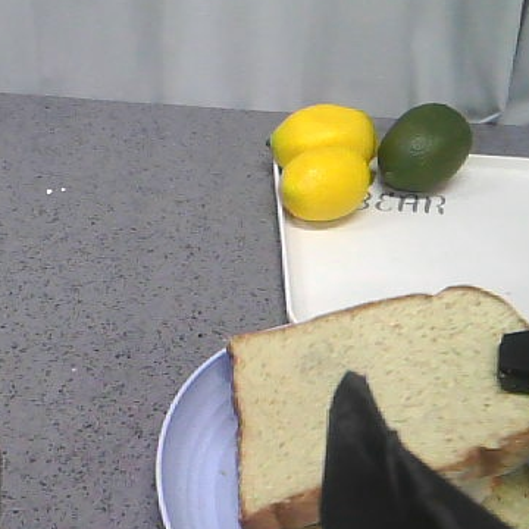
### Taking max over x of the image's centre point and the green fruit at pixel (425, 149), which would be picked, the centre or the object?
the object

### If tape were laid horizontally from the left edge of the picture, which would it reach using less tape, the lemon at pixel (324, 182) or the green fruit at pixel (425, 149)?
the lemon

